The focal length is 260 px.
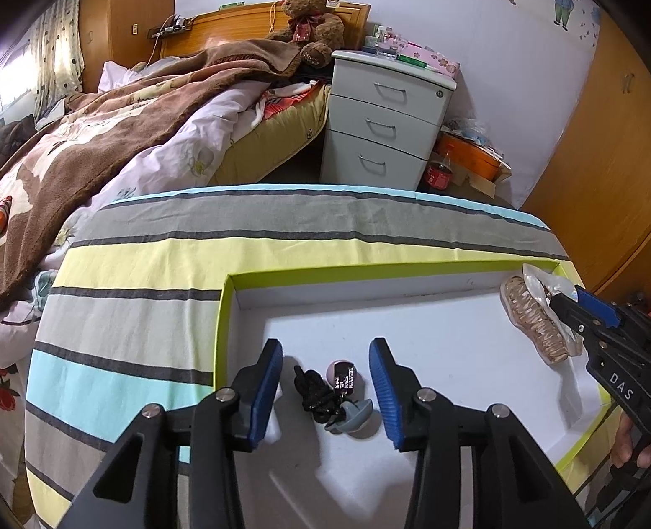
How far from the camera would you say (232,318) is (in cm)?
12.4

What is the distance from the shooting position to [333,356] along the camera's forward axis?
132mm

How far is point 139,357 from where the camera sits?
0.114 m

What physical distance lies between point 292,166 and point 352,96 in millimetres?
388

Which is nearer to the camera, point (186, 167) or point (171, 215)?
point (171, 215)

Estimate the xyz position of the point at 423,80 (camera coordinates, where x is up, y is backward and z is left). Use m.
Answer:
(0.565, -0.596, -0.295)

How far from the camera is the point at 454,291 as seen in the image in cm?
16.4

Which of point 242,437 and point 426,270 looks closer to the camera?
point 242,437

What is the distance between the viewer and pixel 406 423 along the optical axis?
0.217 feet

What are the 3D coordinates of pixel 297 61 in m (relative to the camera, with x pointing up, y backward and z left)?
(0.733, -0.712, 0.100)

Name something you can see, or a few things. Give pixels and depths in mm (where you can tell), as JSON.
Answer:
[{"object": "pink bead", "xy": [331, 374], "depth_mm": 111}, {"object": "bed", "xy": [118, 129]}, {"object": "black cord", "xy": [313, 388]}, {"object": "teddy bear", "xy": [311, 24]}, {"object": "tray", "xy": [454, 367], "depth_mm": 133}, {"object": "striped cloth", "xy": [160, 259], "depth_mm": 158}]

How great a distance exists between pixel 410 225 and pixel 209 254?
0.161m

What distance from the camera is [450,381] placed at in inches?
5.03

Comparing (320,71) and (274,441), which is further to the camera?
(320,71)

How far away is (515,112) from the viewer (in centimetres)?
80.5

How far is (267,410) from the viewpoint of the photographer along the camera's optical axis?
0.080 m

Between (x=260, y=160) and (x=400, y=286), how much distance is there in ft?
2.013

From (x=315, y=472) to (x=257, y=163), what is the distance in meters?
0.679
